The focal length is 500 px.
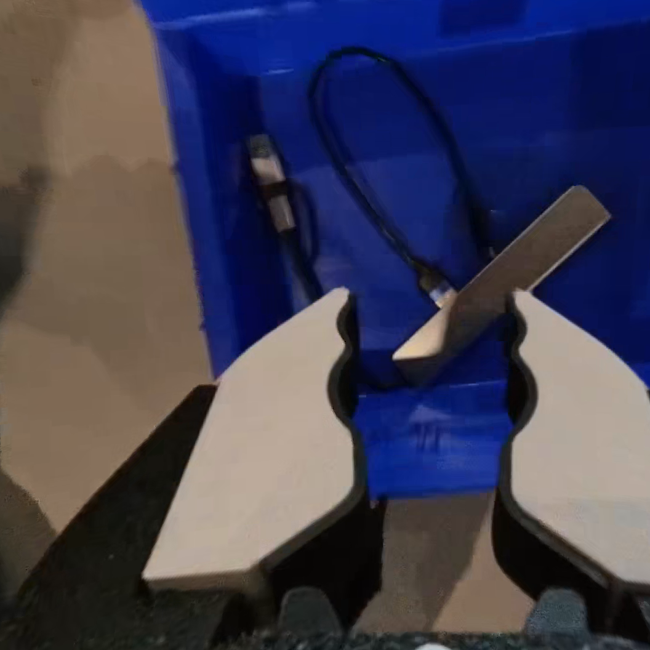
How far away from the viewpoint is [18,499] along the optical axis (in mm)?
358

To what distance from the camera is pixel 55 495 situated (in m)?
0.351

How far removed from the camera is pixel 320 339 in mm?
108

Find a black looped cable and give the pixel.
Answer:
[366, 201]

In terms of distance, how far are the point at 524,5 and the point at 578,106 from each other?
5.7cm

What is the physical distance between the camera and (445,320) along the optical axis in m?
0.264

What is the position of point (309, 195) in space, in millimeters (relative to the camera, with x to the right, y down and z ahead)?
(-3, -71, 284)

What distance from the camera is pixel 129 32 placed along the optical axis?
30.2cm

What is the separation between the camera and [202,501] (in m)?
0.076

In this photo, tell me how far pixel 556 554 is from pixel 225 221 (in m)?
0.222

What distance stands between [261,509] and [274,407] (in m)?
0.022

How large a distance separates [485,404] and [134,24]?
27.9 cm

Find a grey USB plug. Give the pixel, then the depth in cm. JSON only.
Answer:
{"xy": [269, 183], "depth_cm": 27.9}

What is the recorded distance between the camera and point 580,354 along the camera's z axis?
0.304ft

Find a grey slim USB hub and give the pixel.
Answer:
(503, 285)

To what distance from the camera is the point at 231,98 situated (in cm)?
27.5

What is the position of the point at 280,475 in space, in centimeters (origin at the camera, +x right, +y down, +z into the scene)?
(-0.5, 2.3, 7.8)
